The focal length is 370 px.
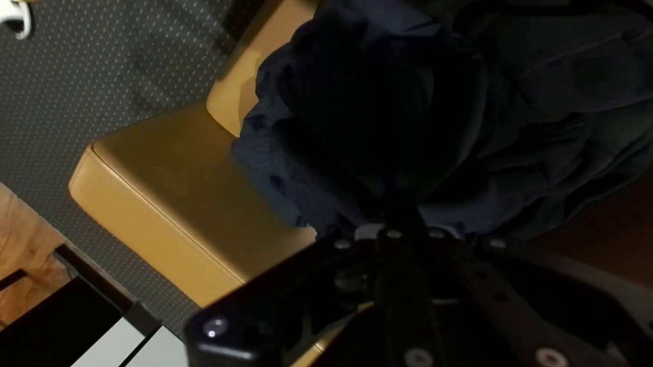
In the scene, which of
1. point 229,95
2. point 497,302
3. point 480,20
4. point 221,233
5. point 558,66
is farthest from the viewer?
point 229,95

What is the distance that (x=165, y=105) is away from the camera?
4.068ft

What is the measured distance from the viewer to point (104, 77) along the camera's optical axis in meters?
1.258

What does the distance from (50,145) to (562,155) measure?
1693 millimetres

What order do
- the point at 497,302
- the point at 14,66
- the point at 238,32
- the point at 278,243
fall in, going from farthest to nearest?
the point at 14,66, the point at 238,32, the point at 278,243, the point at 497,302

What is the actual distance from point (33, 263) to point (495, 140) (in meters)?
2.148

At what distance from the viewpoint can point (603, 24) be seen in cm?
37.4

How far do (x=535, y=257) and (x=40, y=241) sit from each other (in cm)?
213.2

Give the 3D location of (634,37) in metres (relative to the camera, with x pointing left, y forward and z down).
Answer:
(-0.311, 0.381, -0.150)

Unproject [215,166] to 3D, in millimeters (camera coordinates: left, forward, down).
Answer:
(187, 614, -29)

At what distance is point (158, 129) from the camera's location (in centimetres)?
59.0

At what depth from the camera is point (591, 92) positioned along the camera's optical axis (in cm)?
37.9

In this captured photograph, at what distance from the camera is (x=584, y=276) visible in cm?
10.5

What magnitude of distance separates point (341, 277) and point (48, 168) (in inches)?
70.50

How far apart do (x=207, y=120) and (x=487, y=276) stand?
66.1 centimetres

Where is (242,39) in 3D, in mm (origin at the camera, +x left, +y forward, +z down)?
(147, 641, -248)

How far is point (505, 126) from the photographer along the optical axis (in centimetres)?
42.7

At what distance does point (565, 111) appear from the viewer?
390 mm

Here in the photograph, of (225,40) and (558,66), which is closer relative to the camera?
(558,66)

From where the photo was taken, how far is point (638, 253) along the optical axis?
388 millimetres

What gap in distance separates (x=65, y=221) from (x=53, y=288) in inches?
18.90

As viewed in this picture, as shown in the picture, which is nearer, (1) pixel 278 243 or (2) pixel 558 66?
(2) pixel 558 66

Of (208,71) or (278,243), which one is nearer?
(278,243)
